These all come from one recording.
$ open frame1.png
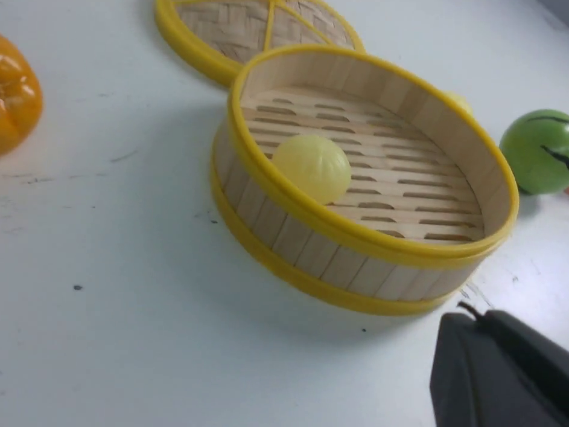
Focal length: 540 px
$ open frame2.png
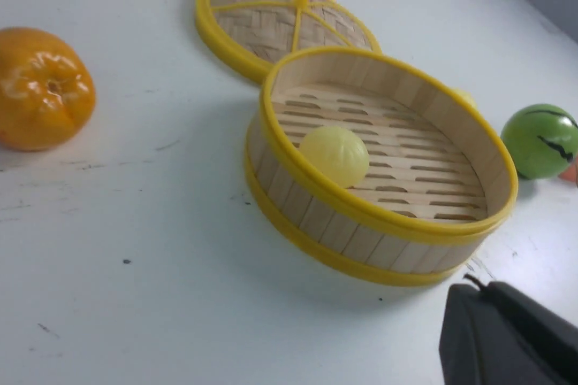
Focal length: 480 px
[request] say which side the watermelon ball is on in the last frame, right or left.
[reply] right
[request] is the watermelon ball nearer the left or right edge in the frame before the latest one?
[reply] right
